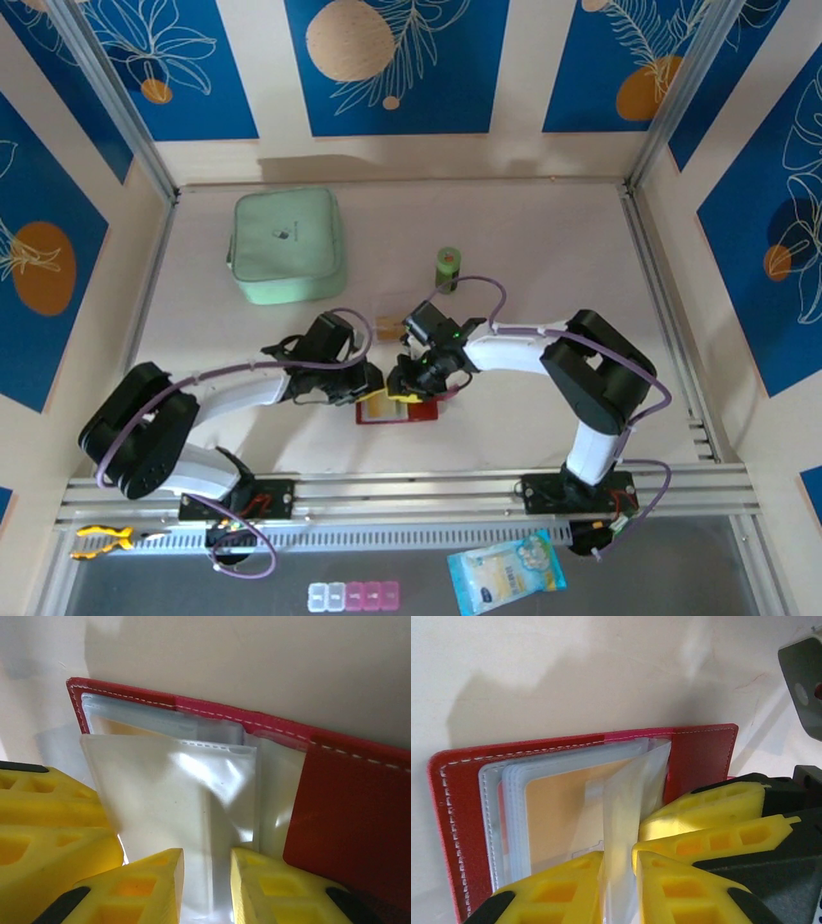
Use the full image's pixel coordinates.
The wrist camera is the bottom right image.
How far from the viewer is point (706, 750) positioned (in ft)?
0.487

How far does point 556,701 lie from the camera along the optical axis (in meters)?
0.086

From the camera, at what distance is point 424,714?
0.065m

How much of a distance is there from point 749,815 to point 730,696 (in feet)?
0.252

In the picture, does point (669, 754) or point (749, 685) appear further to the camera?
point (749, 685)

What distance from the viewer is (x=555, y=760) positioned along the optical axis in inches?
3.25

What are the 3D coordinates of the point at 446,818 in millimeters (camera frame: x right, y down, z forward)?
(-49, 14, 72)

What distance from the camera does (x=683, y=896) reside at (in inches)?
2.85

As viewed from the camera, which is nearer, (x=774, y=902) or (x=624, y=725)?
(x=774, y=902)

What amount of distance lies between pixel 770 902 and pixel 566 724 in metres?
0.086

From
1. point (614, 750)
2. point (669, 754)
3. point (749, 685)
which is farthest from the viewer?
point (749, 685)

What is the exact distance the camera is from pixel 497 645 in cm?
7.0

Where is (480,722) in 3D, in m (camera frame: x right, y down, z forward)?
(-0.040, -0.014, 0.073)

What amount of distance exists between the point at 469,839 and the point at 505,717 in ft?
0.130

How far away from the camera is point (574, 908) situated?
0.057 m

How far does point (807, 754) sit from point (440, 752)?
0.379m

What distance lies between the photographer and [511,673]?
7.4 cm
